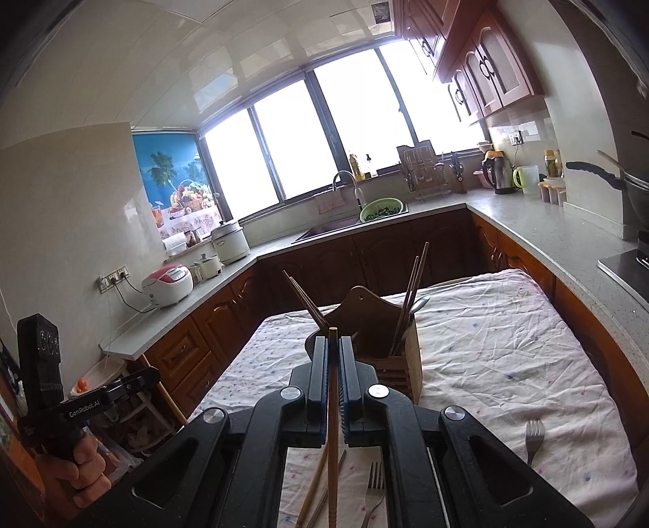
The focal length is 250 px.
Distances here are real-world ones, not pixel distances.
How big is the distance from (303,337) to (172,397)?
83.5cm

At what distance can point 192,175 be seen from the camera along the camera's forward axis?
2083 millimetres

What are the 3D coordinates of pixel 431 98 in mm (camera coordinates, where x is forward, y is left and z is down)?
(1585, -859, -1523)

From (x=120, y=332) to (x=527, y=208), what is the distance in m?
2.263

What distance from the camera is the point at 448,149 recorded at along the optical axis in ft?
5.632

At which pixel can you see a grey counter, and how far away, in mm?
(527, 228), 628 mm

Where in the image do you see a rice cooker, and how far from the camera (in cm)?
(168,284), 119.7 cm

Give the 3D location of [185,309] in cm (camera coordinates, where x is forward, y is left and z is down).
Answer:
(110.4, 72.5, 15.5)

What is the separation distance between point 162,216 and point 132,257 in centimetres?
56.1

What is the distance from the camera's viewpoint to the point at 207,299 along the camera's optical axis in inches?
49.85

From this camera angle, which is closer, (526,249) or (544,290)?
(544,290)

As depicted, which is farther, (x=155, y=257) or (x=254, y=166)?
(x=254, y=166)

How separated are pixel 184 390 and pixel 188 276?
67.2cm

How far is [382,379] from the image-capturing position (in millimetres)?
317

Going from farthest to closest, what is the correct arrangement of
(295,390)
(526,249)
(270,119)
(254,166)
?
(254,166) > (270,119) > (526,249) > (295,390)

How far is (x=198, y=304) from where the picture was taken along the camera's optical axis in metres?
1.199

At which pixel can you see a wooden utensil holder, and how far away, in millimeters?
(385, 344), 342 millimeters

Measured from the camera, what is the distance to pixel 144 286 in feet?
4.029

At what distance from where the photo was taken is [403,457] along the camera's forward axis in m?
0.050

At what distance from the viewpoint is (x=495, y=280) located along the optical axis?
0.540 meters
